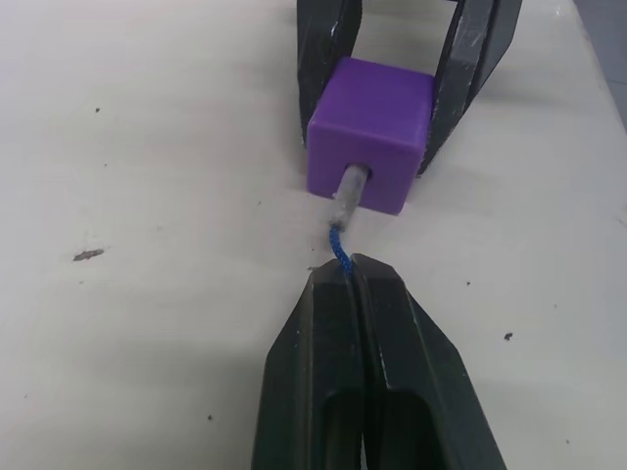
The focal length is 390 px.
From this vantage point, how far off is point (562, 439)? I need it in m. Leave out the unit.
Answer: 0.080
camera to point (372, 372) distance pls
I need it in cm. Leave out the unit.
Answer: 6.1
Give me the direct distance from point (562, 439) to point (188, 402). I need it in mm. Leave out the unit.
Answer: 79
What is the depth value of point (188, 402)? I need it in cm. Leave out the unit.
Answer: 8.1
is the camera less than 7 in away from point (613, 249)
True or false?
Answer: True
